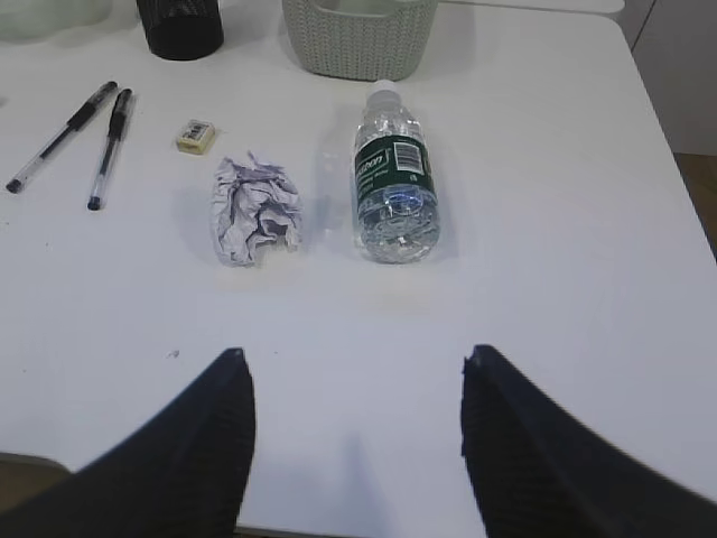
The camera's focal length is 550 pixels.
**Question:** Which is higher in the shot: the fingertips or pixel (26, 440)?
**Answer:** the fingertips

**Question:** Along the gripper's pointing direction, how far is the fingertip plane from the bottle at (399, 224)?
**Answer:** 10.0 in

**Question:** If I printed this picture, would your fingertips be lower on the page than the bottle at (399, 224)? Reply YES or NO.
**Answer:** YES

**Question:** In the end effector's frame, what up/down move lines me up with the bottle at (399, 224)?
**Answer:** 2.8 in down

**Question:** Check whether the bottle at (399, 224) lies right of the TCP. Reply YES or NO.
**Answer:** YES

